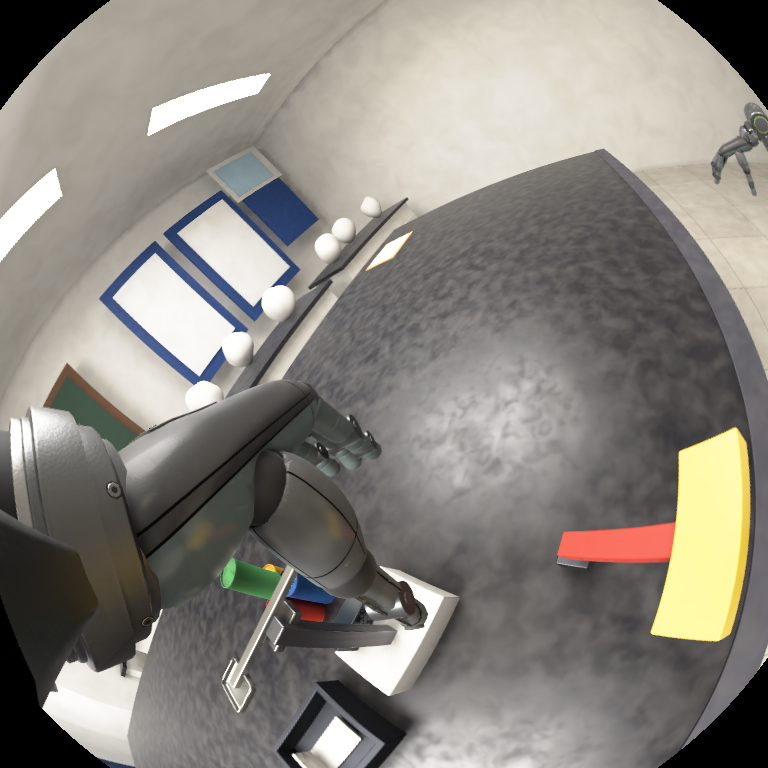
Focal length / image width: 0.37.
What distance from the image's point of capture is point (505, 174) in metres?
2.72

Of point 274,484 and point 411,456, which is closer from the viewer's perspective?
point 274,484

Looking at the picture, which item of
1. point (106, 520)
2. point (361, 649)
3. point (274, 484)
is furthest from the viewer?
point (361, 649)

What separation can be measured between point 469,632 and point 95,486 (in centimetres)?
39.5

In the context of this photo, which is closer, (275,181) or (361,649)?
(361,649)

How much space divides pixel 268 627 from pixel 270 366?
6.823 feet

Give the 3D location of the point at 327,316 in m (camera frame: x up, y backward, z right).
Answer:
(0.347, -1.413, -0.290)

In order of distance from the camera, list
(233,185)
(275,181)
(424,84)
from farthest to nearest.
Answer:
(275,181), (233,185), (424,84)

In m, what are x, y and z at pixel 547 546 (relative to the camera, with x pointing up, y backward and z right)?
(-0.197, -0.266, 0.199)

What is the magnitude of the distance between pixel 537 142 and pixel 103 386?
5.95 metres

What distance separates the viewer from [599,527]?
23.6cm

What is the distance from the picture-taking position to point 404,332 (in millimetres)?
803

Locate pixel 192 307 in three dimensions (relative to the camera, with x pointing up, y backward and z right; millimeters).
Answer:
(921, -2798, -2304)

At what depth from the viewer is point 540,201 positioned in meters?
0.81

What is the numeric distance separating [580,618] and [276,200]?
4970 mm

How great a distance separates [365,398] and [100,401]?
131.67 inches

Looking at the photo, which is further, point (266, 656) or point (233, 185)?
point (233, 185)

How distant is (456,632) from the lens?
255mm

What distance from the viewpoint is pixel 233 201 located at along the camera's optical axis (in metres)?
3.39

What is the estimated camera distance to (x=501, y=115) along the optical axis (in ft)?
6.75

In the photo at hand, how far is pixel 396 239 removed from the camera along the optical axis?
157.4 cm

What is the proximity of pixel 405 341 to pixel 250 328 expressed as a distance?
3.59 m

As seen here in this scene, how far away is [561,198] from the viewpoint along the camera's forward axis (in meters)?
0.73
